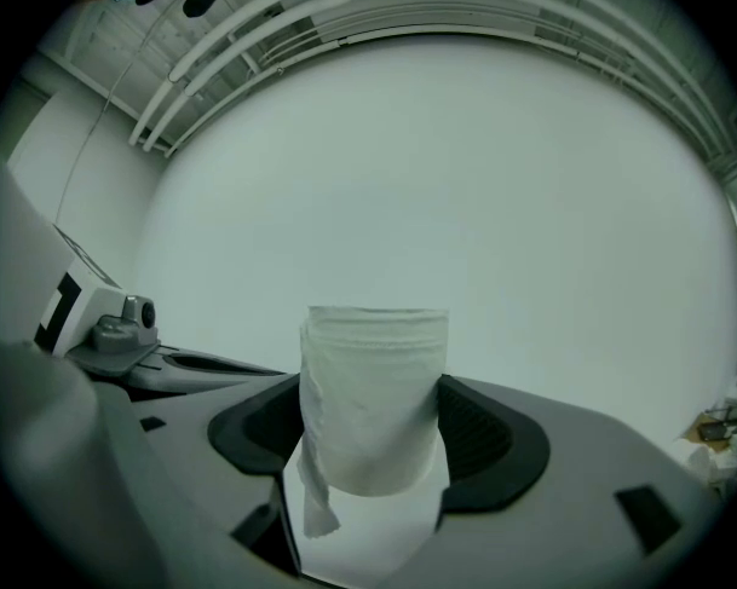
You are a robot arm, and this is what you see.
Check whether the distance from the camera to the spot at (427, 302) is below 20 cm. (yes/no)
no
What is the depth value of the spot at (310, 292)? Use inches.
Estimated at 13.4 in.
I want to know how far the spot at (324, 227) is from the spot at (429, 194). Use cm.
It comes to 21.4 cm.
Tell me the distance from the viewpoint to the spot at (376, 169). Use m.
It's about 0.341 m away.
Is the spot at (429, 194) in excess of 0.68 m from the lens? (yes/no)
no
